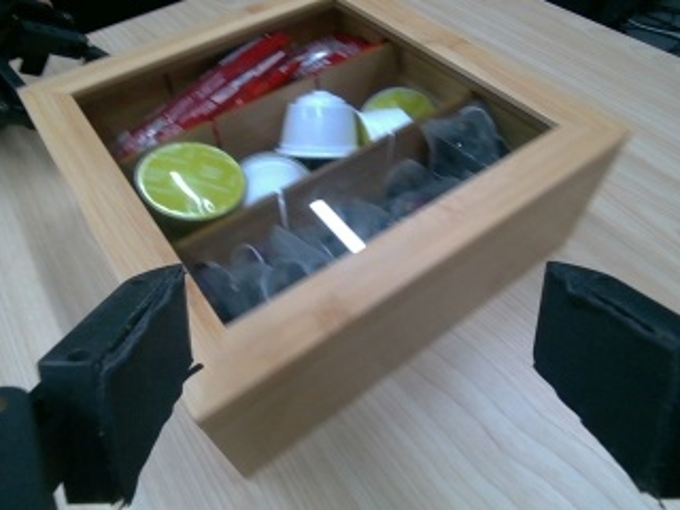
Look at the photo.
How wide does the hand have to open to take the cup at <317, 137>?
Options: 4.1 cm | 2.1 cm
4.1 cm
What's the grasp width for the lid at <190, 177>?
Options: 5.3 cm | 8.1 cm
5.3 cm
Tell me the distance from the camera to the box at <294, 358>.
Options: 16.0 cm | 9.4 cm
16.0 cm
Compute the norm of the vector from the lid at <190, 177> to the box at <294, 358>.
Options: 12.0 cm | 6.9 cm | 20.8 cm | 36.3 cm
12.0 cm
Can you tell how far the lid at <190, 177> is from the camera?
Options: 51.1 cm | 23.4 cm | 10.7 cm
23.4 cm
